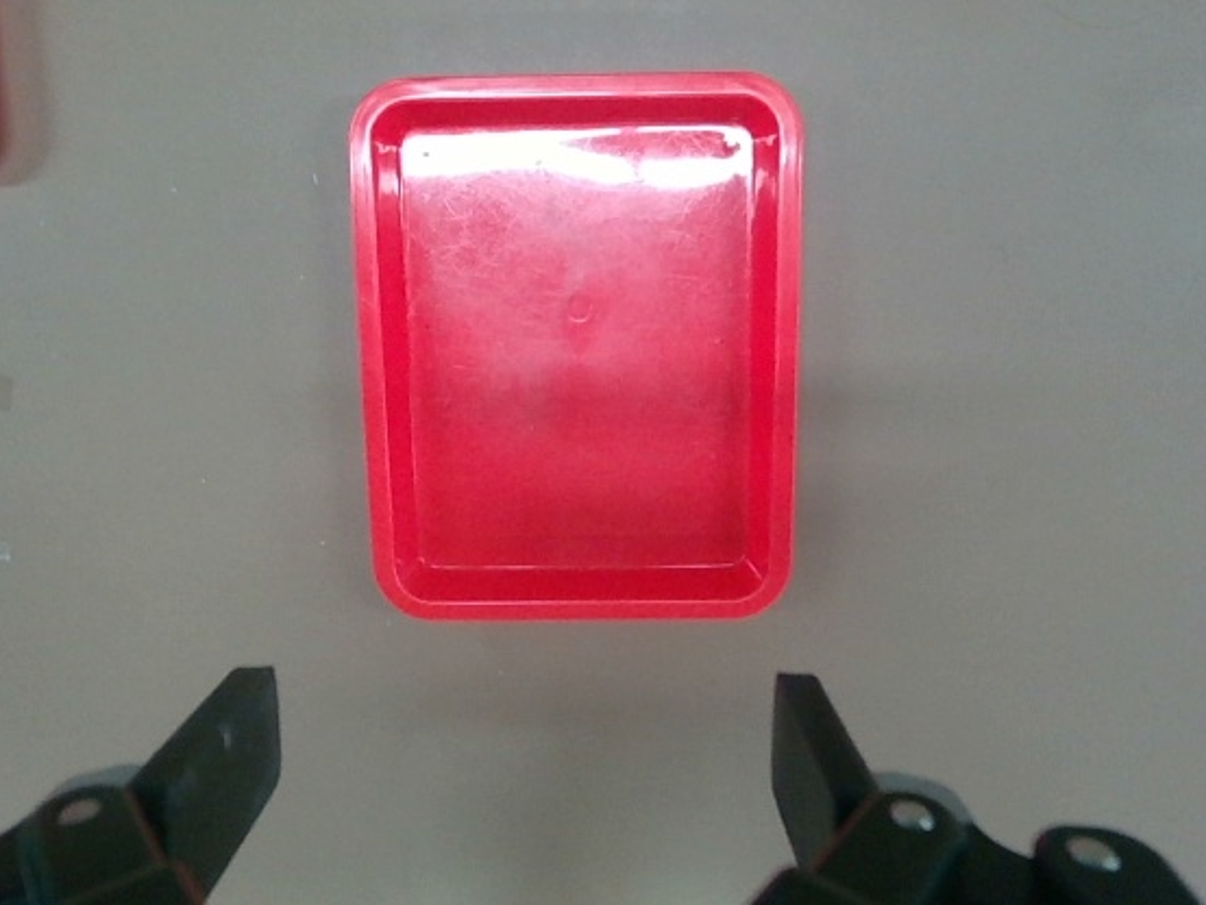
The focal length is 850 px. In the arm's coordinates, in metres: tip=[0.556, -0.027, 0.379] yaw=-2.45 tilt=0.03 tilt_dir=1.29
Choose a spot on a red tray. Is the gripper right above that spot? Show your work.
Red tray: pixel (577, 240)
Spot straight below the gripper: (585, 399)
Offset right in the picture: about -0.003 m
Offset up in the picture: about 0.100 m
Picture right, in the arm's axes = (cos(yaw), sin(yaw)) = (cos(-2.45), sin(-2.45)) = (-0.770, -0.638)
Picture up, in the arm's axes = (-sin(yaw), cos(yaw)) = (0.638, -0.770)
Move = offset right * picture right + offset up * picture up = -0.003 * (-0.770, -0.638) + 0.100 * (0.638, -0.770) = (0.066, -0.075) m
Target = tip + move = (0.556, -0.027) + (0.066, -0.075) = (0.622, -0.102) m
Length of the move = sqrt(0.066^2 + (-0.075)^2) = 0.100 m
Lined up (within 0.02 m)? 0.100 >= 0.02, so no
